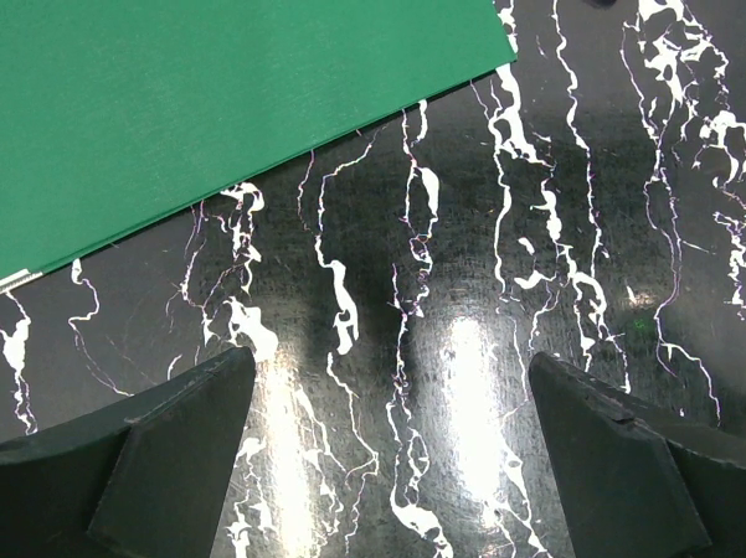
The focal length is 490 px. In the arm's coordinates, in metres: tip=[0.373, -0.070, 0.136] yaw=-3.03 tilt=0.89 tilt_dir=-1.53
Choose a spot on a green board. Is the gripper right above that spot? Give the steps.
Green board: pixel (142, 106)
Where the gripper would land: (376, 341)
Error right in the image ≈ -0.128 m
Error up in the image ≈ 0.125 m
Image right, in the arm's axes = (cos(yaw), sin(yaw)) = (cos(-3.03), sin(-3.03)) = (-0.994, -0.111)
Image up, in the arm's axes = (-sin(yaw), cos(yaw)) = (0.111, -0.994)
Move = error right · image right + error up · image up = -0.128 · (-0.994, -0.111) + 0.125 · (0.111, -0.994) = (0.141, -0.110) m
Goal = tip + move = (0.373, -0.070) + (0.141, -0.110) = (0.514, -0.180) m
Distance to move = √(0.141² + (-0.110)²) = 0.179 m
Lined up (within 0.02 m)? 0.179 ≥ 0.02, so no
